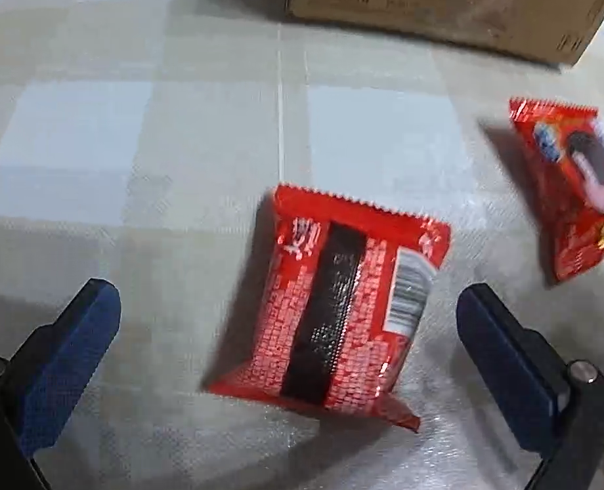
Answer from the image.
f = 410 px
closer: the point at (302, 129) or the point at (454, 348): the point at (454, 348)
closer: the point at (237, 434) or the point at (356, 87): the point at (237, 434)
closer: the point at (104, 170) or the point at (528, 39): the point at (104, 170)
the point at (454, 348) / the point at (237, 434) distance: 10 centimetres
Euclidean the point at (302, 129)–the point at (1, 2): 29 centimetres
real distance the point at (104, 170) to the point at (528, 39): 29 centimetres
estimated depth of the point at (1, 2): 22 centimetres
